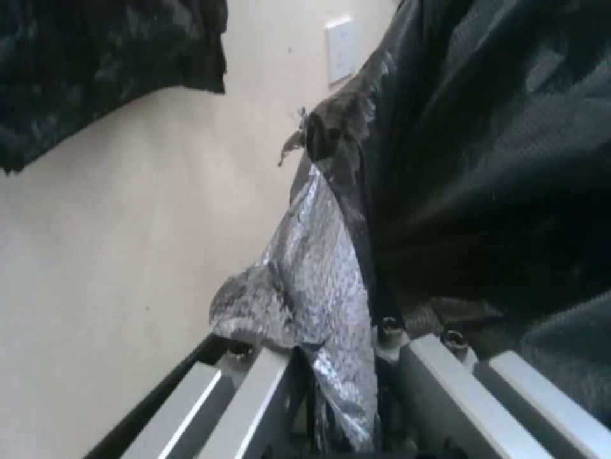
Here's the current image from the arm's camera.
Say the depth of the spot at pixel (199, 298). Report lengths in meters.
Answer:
It's about 0.570 meters away.
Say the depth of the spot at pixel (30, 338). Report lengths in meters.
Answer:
It's about 0.388 meters away.
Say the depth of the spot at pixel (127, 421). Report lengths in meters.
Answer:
It's about 0.504 meters away.
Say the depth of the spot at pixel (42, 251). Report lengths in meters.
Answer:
It's about 0.376 meters away.
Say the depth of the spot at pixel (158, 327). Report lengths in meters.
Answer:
It's about 0.520 meters away.
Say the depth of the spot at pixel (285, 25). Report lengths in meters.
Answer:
It's about 0.521 meters away.
